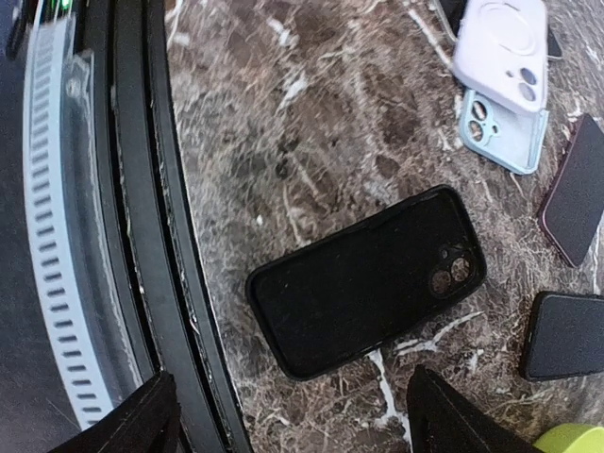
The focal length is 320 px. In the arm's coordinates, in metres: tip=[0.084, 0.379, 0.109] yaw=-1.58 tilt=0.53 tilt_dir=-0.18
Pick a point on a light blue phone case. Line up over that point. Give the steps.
Light blue phone case: pixel (511, 142)
Going straight down, the gripper lands at: (279, 325)
Offset right in the picture ≈ 0.176 m
Offset up in the picture ≈ 0.126 m
Picture right, in the arm's axes = (cos(yaw), sin(yaw)) = (cos(-1.58), sin(-1.58)) = (-0.009, -1.000)
Picture up, in the arm's axes = (-sin(yaw), cos(yaw)) = (1.000, -0.009)
Move = offset right · picture right + offset up · picture up = 0.176 · (-0.009, -1.000) + 0.126 · (1.000, -0.009) = (0.124, -0.177) m
Goal = tip + move = (0.084, 0.379) + (0.124, -0.177) = (0.208, 0.202) m
Distance to move = √(0.124² + (-0.177)²) = 0.216 m
Lined up already (within 0.02 m)? 0.216 ≥ 0.02, so no
